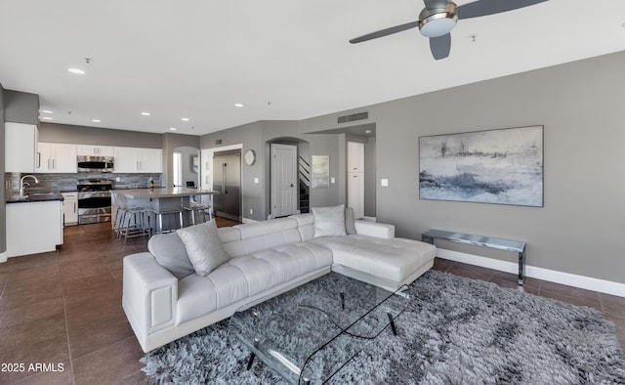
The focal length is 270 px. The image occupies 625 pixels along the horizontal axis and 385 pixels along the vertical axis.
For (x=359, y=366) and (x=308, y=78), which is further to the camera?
(x=308, y=78)

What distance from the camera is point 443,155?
4.20 metres

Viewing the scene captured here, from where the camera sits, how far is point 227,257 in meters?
2.78

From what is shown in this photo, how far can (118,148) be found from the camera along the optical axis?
7734 millimetres

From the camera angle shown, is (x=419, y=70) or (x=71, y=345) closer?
(x=71, y=345)

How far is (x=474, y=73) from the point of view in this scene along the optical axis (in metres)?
3.62

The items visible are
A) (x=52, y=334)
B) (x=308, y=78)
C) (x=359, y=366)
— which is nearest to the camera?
(x=359, y=366)

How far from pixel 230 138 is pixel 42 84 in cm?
399

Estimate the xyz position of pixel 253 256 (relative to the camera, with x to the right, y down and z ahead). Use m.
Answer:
(-0.64, 0.70, 2.97)

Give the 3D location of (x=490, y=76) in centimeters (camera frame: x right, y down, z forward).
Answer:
(243, -158, 372)

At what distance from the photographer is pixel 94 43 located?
109 inches

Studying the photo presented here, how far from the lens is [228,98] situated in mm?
4738

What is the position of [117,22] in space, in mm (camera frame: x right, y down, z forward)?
(-1715, -1491, 2398)

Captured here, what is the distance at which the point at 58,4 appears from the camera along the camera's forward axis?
2.15 m

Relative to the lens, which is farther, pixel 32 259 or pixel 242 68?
pixel 32 259

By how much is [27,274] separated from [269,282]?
3489 mm

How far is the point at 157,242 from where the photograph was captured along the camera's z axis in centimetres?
249

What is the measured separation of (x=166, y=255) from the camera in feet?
7.97

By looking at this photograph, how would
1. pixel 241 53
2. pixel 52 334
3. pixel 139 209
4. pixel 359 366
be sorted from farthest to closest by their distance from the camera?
pixel 139 209 > pixel 241 53 > pixel 52 334 > pixel 359 366

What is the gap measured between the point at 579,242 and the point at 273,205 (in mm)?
5598

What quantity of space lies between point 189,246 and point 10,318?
5.88 ft

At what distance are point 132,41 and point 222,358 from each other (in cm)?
303

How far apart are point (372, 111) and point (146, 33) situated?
369 cm
